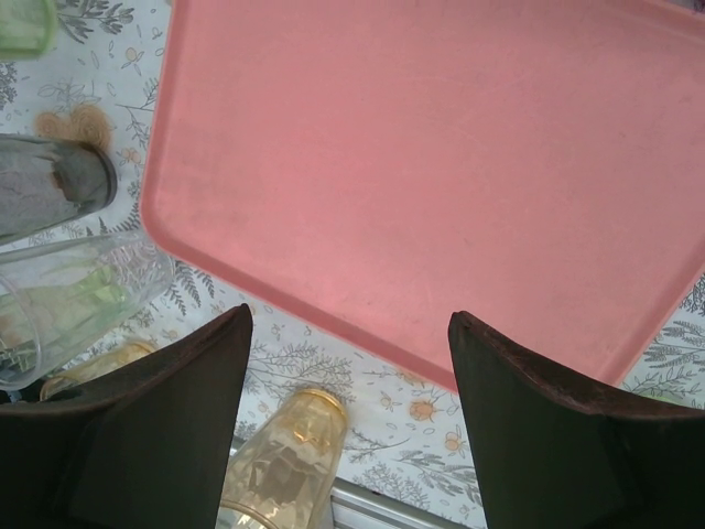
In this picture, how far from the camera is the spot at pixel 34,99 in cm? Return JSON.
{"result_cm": 36.5}
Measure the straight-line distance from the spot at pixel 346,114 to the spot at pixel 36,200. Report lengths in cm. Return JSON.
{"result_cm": 21.9}
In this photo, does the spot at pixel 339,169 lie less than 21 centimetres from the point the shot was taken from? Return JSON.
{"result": false}
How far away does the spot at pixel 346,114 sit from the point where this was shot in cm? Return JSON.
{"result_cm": 29.5}
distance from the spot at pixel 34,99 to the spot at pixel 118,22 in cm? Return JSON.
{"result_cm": 11.1}
